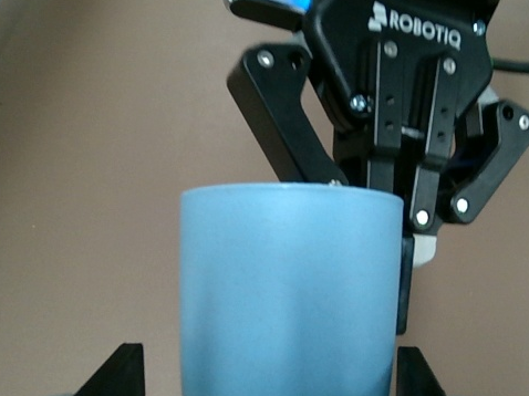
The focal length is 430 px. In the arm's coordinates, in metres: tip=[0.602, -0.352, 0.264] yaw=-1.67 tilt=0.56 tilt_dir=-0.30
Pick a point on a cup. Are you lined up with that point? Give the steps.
Cup: pixel (290, 314)
Going straight down, the gripper lands at: (272, 353)
Gap right in the picture ≈ 0.002 m
Gap up in the picture ≈ 0.003 m
Picture right, in the arm's axes = (cos(yaw), sin(yaw)) = (cos(-1.67), sin(-1.67)) = (-0.099, -0.995)
Picture up, in the arm's axes = (-sin(yaw), cos(yaw)) = (0.995, -0.099)
Move = gap right × picture right + gap up × picture up = 0.002 × (-0.099, -0.995) + 0.003 × (0.995, -0.099) = (0.003, -0.002) m
Goal = tip + move = (0.602, -0.352) + (0.003, -0.002) = (0.605, -0.354) m
Distance to move = √(0.003² + (-0.002)²) = 0.004 m
Lined up (within 0.02 m)? 0.004 < 0.02, so yes
